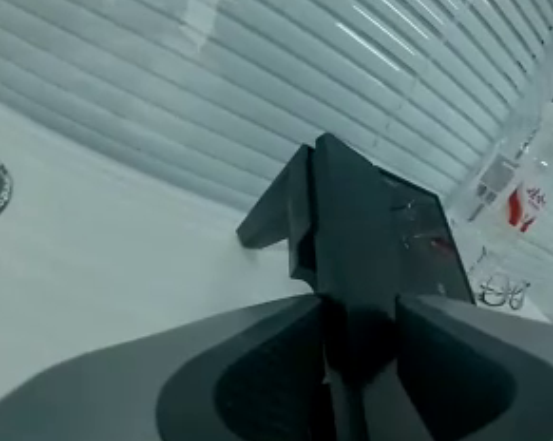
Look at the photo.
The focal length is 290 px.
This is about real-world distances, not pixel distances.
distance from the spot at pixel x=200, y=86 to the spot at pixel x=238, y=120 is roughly 1.7 inches
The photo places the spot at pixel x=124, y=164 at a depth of 10.2 inches.
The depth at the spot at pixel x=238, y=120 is 9.7 inches.
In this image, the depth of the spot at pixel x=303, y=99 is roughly 9.4 inches.
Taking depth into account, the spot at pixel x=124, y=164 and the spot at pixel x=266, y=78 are 6.0 inches apart.
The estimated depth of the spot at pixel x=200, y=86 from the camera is 8.8 inches.
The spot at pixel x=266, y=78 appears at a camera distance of 8.8 inches.
